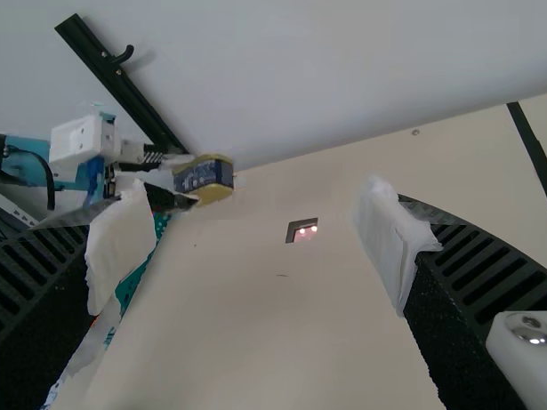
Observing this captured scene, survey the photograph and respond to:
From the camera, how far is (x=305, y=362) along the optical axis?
0.495 metres

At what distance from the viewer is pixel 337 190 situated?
68.7 cm

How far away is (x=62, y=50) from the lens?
0.784m

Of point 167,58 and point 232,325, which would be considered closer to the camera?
point 232,325

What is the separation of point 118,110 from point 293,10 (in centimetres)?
51.1

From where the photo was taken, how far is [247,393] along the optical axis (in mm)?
505

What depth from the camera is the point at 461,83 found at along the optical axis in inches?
26.33

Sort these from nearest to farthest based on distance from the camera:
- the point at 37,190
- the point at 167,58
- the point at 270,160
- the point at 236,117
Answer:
1. the point at 167,58
2. the point at 236,117
3. the point at 270,160
4. the point at 37,190

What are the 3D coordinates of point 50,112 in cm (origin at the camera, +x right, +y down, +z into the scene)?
(-60.5, -25.1, 94.1)

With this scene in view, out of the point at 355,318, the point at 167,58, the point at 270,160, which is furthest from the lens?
the point at 270,160

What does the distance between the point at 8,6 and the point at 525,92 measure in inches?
41.67

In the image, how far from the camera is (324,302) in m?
0.541

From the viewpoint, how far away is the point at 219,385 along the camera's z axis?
0.534 m

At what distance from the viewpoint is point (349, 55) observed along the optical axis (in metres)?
0.677

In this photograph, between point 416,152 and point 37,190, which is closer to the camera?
point 416,152

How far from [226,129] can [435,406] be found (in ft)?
2.311

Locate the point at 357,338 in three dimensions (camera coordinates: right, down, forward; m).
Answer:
(0.117, 0.185, 0.482)

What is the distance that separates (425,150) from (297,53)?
31.3 centimetres

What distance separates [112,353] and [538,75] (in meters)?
0.960

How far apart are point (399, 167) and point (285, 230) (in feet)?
0.810

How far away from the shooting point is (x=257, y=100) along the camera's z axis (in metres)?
0.790

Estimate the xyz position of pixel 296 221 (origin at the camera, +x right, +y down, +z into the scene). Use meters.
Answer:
(0.045, 0.033, 0.684)
